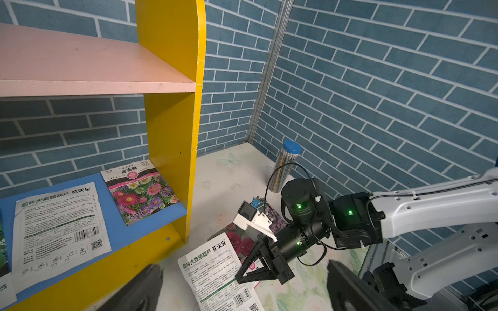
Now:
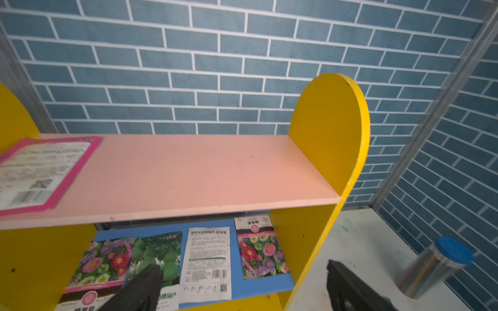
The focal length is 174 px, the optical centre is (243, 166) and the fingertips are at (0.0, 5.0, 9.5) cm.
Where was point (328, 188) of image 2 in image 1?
[182, 77]
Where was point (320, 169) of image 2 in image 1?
[174, 64]
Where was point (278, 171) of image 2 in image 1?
[120, 63]
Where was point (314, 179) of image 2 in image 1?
[166, 70]
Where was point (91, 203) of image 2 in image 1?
out of view
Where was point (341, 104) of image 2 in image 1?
out of view
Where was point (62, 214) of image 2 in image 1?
out of view
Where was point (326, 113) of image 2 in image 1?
out of view
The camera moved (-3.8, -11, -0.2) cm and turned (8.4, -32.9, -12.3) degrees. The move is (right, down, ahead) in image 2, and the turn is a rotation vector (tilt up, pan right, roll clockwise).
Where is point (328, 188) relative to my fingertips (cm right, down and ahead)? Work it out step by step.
Same point in image 1: (182, 77)
Lens distortion: small, but non-square pixels can throw off triangulation
Estimated depth ~ 26.8 cm
Right of the camera ~ 13.1 cm
Down from the camera ~ 3.2 cm
Offset = (right, down, depth) - fingertips = (13.1, 3.2, 26.8) - (0.0, 5.0, 9.5) = (13.1, -1.8, 17.3) cm
If I closed now, would that point be between the fingertips? no
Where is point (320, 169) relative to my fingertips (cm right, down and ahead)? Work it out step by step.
Same point in image 1: (174, 64)
Lens distortion: small, but non-square pixels can throw off triangulation
Estimated depth ~ 29.4 cm
Right of the camera = (x - centre x) * depth / focal length = (320 - 243) * 29.4 / 174 = 13.0 cm
Down from the camera = (y - centre y) * depth / focal length = (169 - 166) * 29.4 / 174 = 0.5 cm
Offset = (right, down, depth) - fingertips = (13.0, 0.5, 29.4) - (0.0, 5.0, 9.5) = (13.0, -4.5, 19.9) cm
If I closed now, would that point be between the fingertips? no
